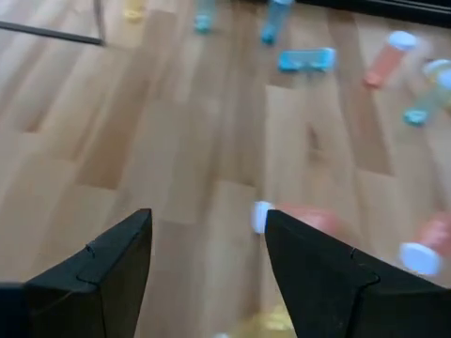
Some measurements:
Operator: Scrolling through this picture from its upper end, which of the blue bottle near <275, 18> or the white cap near <422, 261> do you come across first?
A: the blue bottle
B: the white cap
Robot: A
Operator: If the blue bottle near <275, 18> is struck on the side facing away from the white cap near <422, 261>, which way does it get knocked from the camera's view, right or left?
A: right
B: left
Robot: A
Operator: Scanning the photo bottom row first and moving up, which gets encountered later, the white cap near <422, 261> or the pink bottle near <401, 43>?
A: the white cap
B: the pink bottle
Robot: B
Operator: If an object at the centre and the pink bottle near <401, 43> were listed from left to right, would the pink bottle near <401, 43> be listed after or before the centre object?
A: before
B: after
Robot: B
Operator: With the photo rotated by two full turns, is the white cap near <422, 261> to the left or right of the blue bottle near <275, 18>?
A: right
B: left
Robot: A
Operator: Would the test x < width / 2 evaluate to true for the pink bottle near <401, 43>?
A: yes
B: no
Robot: B
